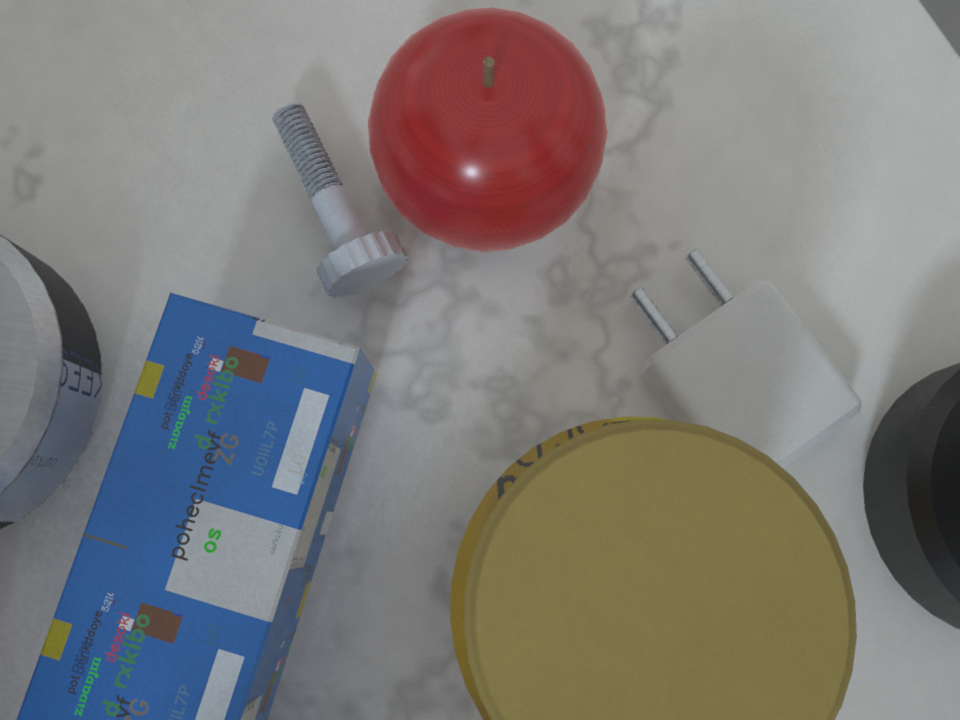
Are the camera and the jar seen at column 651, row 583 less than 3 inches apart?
no
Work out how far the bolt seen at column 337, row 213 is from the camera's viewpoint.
~10.3 inches
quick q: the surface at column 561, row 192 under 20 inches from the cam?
yes
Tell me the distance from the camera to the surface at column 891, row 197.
~11.0 inches
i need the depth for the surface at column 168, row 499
~8.8 inches
